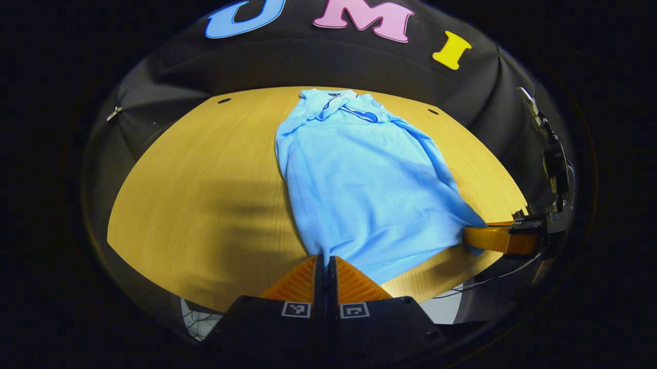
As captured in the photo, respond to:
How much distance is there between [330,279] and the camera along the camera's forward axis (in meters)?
0.100

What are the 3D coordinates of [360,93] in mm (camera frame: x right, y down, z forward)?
(125, -413, 526)

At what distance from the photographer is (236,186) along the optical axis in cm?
18.7

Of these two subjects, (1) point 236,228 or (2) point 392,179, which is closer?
(1) point 236,228

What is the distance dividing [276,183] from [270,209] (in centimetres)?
4.2

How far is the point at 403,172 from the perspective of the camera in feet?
0.726

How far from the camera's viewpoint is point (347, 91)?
46.6 centimetres

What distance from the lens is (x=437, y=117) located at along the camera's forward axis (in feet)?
1.529

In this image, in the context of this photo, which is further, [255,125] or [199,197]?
[255,125]

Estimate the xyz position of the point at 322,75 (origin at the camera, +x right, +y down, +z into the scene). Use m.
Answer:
(-0.019, -0.492, 0.492)

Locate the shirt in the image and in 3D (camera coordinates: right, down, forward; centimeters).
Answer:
(359,189), at (3.8, 0.2, 19.5)

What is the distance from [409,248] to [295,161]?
0.597 ft

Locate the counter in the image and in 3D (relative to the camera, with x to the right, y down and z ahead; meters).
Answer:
(205, 179), at (-0.176, -0.014, 0.190)

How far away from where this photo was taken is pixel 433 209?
0.180 meters

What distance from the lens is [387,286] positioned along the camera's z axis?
0.408 feet

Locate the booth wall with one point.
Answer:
[359,61]

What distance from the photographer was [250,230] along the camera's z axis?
0.151 metres

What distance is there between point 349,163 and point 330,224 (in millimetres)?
107

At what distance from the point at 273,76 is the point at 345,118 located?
0.431 m

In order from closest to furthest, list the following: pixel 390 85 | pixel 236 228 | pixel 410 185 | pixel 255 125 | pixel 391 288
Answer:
1. pixel 391 288
2. pixel 236 228
3. pixel 410 185
4. pixel 255 125
5. pixel 390 85
